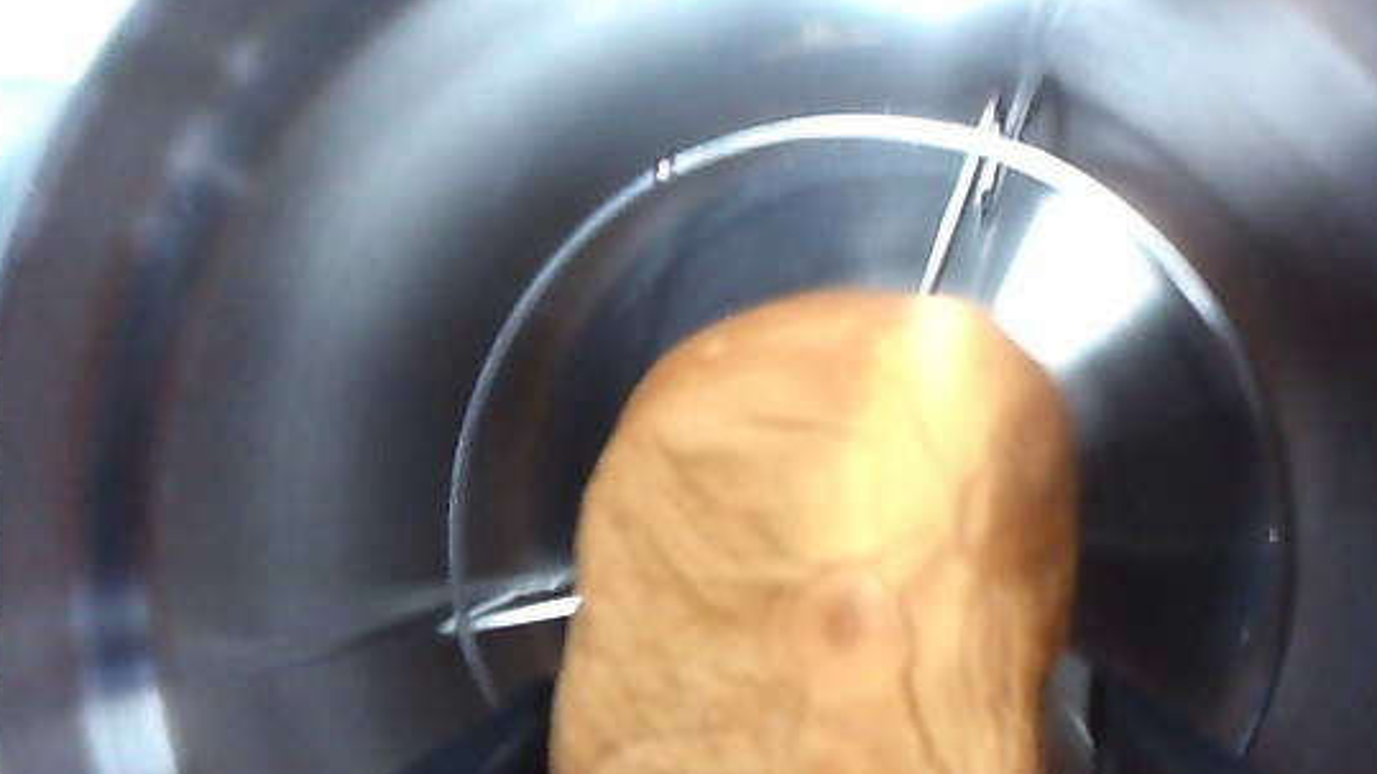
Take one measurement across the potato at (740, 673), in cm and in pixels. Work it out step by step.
Actual span ≈ 4.2 cm
Endpoints: (565, 662), (1039, 694)
Span in pixels = √((1039 − 565)² + (694 − 662)²) = 475 px
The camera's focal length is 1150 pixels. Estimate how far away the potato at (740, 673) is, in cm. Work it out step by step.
Depth = focal length × actual span ÷ span in pixels = 1150 × 4.2 ÷ 475 = 10.2 cm
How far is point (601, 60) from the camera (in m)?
0.123
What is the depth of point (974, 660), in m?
0.096
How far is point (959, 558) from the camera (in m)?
0.097
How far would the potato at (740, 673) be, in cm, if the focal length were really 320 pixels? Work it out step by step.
Depth = focal length × actual span ÷ span in pixels = 320 × 4.2 ÷ 475 = 2.8 cm
